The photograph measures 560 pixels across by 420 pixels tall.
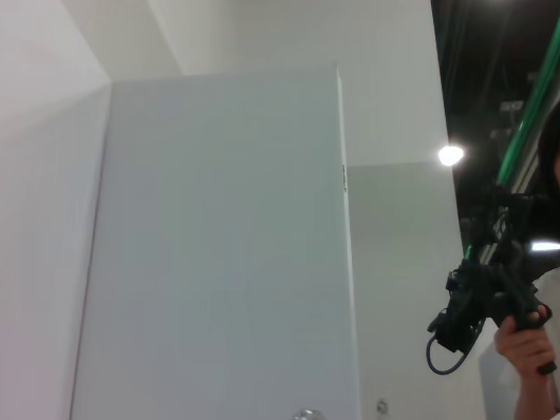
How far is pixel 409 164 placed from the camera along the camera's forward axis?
7.200 feet

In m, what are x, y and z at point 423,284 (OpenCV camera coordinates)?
(0.445, 0.232, 1.996)

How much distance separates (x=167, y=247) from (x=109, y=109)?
286 millimetres

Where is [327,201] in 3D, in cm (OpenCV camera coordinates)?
(6.9, -1.3, 93.9)

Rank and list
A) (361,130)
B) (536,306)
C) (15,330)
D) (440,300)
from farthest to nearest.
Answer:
(361,130) > (440,300) > (536,306) > (15,330)

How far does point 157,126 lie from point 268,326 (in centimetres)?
38.7

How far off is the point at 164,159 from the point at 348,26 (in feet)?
5.522

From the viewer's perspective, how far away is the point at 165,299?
904mm

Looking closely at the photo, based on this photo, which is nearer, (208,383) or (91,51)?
(208,383)

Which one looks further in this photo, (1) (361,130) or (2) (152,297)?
(1) (361,130)

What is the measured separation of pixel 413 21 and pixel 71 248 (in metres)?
1.932

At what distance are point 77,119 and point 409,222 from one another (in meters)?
1.360

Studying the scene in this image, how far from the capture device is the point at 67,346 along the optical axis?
86.1cm

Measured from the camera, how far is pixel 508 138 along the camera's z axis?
5250mm

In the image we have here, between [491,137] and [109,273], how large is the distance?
4.832m

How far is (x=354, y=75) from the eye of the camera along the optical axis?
7.862ft

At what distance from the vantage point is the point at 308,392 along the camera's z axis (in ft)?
2.697

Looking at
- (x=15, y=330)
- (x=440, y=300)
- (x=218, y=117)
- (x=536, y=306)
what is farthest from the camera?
(x=440, y=300)

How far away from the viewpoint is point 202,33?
2.017 metres

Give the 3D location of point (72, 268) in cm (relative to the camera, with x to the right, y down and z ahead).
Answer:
(-28.6, 8.1, 89.4)

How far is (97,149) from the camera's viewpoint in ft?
3.333

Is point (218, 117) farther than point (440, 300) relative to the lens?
No

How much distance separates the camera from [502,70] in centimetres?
451.1
